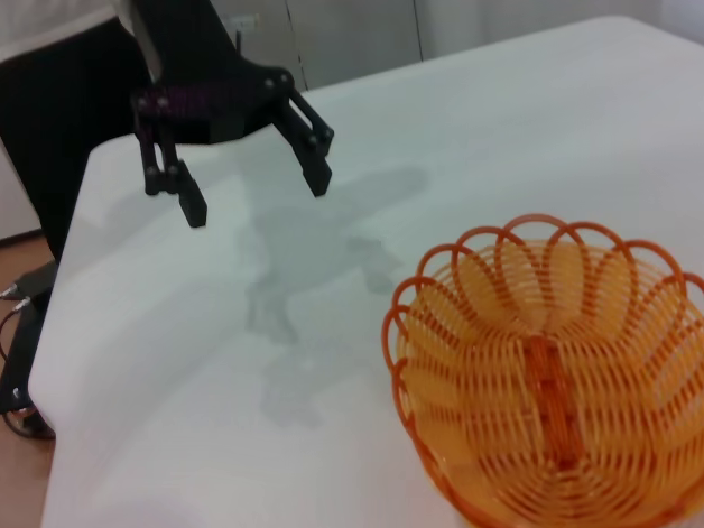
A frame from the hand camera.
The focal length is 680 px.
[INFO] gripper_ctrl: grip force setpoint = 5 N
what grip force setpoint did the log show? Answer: 5 N
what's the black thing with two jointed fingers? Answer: It's a robot gripper.
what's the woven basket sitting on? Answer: the white table
Does the surface at (488, 34) lie farther from the camera than the surface at (206, 387)? True or false? Answer: True.
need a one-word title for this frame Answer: Basket
Please report the distance between the lens and the surface at (526, 20). Answer: 1232 mm.
From the camera's viewpoint, is the surface at (369, 216) closer in than the spot near (61, 119)? True or false? Answer: True.
From the camera's point of view, which is nearer: the surface at (363, 493) or the surface at (179, 228)? Answer: The surface at (363, 493).
